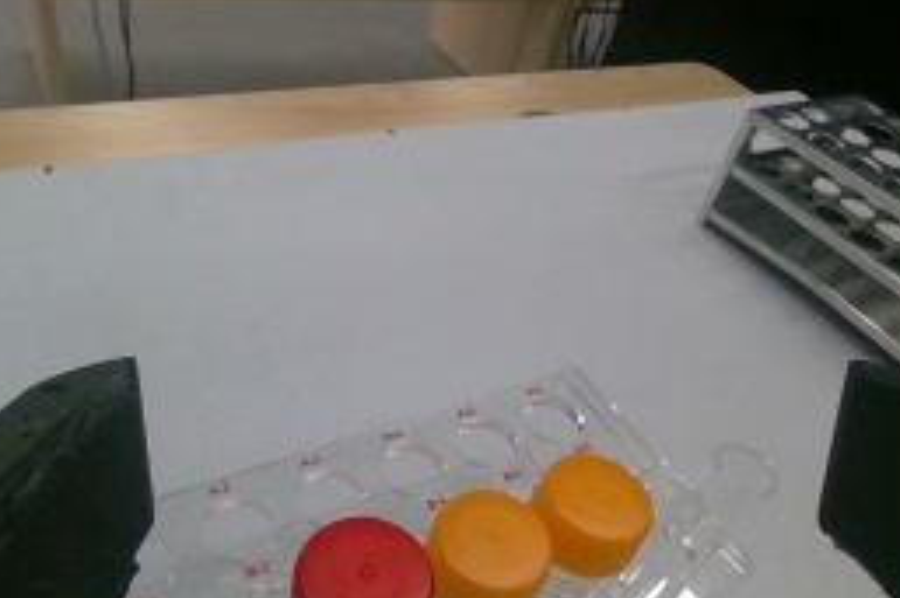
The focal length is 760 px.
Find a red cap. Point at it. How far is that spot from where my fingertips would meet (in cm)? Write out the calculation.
Where the fingertips would meet: pixel (473, 395), depth ≈ 11.2 cm
Red cap: pixel (362, 571), depth ≈ 11.0 cm
Ahead = object depth − fingertip depth = 11.0 − 11.2 = -0.2 cm
Right of the fingertips ≈ -1.6 cm
Down from the fingertips ≈ 2.6 cm
Straight-line distance = √(ahead² + right² + down²) = √((-0.2)² + (-1.6)² + 2.6²) = 3.1 cm
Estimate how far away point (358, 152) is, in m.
0.447
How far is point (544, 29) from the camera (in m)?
1.755
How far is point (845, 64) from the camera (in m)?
1.040
